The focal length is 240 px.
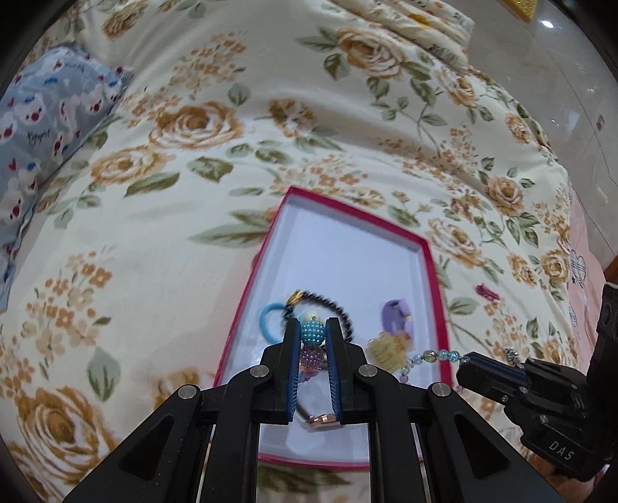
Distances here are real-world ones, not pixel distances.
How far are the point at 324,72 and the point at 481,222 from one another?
0.511 m

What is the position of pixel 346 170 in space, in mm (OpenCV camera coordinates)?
(62, -176, 418)

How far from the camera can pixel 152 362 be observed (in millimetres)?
159

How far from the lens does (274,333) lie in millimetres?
198

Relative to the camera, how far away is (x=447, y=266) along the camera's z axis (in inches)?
13.54

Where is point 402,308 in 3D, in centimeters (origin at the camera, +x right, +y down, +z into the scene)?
(9.6, 4.7, 24.2)

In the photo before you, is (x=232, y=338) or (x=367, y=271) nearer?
(x=232, y=338)

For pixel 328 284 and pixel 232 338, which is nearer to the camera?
pixel 232 338

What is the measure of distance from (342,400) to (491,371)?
0.352 ft

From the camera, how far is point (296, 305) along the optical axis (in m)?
0.223

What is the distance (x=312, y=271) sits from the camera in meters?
0.255

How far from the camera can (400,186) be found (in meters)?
0.442

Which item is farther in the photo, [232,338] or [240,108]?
[240,108]

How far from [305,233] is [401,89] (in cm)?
43.1

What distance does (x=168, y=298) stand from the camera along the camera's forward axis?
0.195m

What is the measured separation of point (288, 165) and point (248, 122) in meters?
0.133

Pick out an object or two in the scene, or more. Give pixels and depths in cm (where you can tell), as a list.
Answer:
- multicoloured bead bracelet [312,331]
- red-rimmed box [432,279]: 28.3 cm

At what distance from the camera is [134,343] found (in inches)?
6.47
